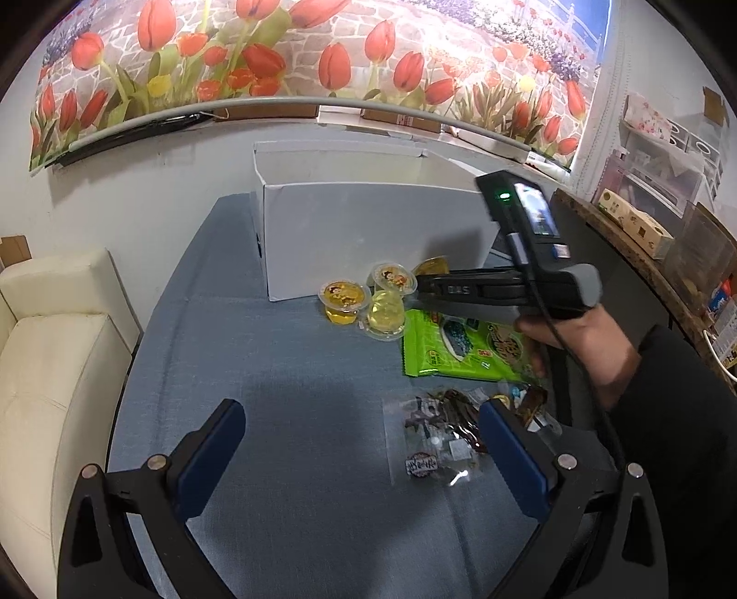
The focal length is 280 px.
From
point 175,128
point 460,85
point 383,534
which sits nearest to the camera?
point 383,534

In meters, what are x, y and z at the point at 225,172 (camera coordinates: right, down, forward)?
(-0.282, -0.302, 0.477)

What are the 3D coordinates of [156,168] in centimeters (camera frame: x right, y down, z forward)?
(-44.1, -32.0, 41.8)

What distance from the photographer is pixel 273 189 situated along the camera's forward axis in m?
0.191

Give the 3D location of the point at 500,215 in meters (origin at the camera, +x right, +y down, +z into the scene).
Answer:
(0.100, -0.075, 0.179)

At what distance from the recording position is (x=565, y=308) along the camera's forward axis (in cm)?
15.3

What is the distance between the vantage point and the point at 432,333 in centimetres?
25.6

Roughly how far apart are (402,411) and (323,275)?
147 millimetres

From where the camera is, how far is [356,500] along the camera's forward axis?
6.17 inches

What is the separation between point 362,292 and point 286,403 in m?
0.118

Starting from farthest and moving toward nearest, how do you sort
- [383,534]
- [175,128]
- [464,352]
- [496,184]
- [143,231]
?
[143,231], [175,128], [464,352], [496,184], [383,534]

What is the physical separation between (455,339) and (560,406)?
4.65 inches

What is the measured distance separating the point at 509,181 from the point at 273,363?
231 millimetres

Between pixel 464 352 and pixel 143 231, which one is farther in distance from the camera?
pixel 143 231

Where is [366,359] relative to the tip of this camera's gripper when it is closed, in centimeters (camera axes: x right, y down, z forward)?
(0.3, 0.0, 11.0)

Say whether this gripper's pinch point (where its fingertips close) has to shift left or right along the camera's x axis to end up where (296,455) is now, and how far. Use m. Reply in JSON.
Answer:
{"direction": "left", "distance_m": 0.045}

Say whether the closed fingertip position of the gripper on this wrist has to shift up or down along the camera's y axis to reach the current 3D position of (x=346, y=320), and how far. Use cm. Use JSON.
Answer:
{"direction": "up", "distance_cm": 3.3}

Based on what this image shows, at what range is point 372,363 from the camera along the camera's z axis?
0.238 m

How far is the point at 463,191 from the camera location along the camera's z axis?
0.846ft

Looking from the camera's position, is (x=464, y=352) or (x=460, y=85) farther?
(x=460, y=85)

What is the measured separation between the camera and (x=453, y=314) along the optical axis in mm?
299

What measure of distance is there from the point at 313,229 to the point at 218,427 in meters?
0.187

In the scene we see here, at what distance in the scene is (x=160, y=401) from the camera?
6.86 inches

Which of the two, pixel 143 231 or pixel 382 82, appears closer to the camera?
pixel 382 82

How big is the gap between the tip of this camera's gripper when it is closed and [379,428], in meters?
0.081

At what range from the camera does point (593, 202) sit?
63.6 cm

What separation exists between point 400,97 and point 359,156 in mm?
210
